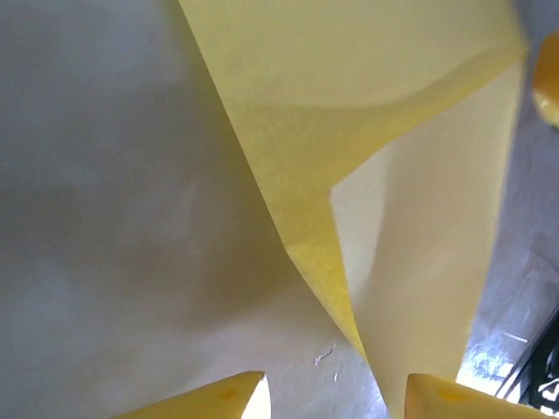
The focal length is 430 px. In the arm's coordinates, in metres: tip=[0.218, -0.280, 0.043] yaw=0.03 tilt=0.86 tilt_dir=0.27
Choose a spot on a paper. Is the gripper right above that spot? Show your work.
Paper: pixel (327, 67)
Spot straight below the gripper: (254, 347)
Gap right in the image ≈ 0.025 m
Gap up in the image ≈ 0.071 m
Image right, in the arm's axes = (cos(yaw), sin(yaw)) = (cos(0.03), sin(0.03)) = (1.000, 0.030)
Image up, in the arm's axes = (-sin(yaw), cos(yaw)) = (-0.030, 1.000)
Move = gap right * image right + gap up * image up = 0.025 * (1.000, 0.030) + 0.071 * (-0.030, 1.000) = (0.023, 0.072) m
Target = tip + move = (0.218, -0.280) + (0.023, 0.072) = (0.241, -0.208) m
Length of the move = sqrt(0.023^2 + 0.072^2) = 0.076 m
Lined up (within 0.02 m)? 0.076 >= 0.02, so no
